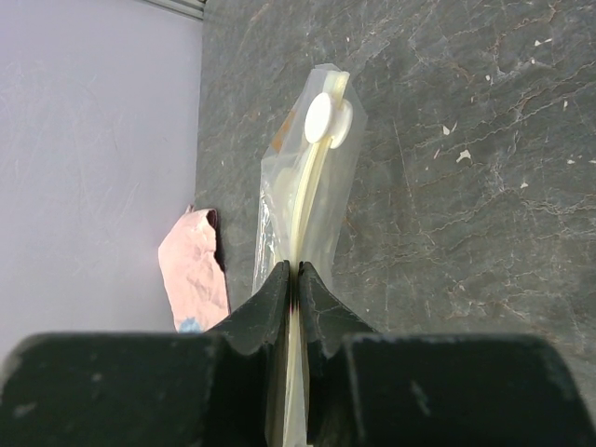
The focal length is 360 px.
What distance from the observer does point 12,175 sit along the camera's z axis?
2.122 feet

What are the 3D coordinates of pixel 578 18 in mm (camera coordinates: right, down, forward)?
(153, -113, 197)

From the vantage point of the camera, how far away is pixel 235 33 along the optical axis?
0.592 metres

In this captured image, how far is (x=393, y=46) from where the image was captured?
0.307m

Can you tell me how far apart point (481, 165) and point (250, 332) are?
219 millimetres

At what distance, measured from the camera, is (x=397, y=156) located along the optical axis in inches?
11.88

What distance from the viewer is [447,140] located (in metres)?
0.263

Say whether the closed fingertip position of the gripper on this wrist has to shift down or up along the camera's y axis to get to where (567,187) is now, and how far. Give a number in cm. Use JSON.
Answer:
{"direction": "up", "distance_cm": 3.7}

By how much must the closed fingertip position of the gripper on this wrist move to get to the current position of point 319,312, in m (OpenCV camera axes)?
(0.007, 0.005, -0.058)

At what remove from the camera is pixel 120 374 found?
0.032 meters

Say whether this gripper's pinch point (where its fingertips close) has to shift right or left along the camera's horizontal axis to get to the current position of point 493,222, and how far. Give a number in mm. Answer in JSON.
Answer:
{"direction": "right", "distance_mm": 128}

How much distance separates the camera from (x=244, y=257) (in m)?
0.543

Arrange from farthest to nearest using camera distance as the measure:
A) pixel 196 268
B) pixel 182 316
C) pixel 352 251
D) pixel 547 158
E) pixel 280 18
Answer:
pixel 182 316 → pixel 196 268 → pixel 280 18 → pixel 352 251 → pixel 547 158

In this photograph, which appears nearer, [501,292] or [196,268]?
[501,292]

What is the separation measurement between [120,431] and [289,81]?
0.462 metres

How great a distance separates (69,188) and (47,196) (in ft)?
0.129

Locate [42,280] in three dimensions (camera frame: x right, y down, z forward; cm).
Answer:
(-48.4, 10.6, 68.2)

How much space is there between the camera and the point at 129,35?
73.6 cm

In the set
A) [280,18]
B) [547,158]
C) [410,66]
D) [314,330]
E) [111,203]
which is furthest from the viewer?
[111,203]

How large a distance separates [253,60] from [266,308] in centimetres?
51.5

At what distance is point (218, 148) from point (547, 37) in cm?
51.8

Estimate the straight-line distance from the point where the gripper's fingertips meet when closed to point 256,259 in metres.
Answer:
0.358

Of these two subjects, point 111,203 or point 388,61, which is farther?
point 111,203

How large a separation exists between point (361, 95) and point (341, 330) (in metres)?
0.301

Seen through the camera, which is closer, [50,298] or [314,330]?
[314,330]

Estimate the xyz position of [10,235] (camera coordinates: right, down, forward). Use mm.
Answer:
(-520, 19, 651)

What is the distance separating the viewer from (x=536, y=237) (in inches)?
8.33
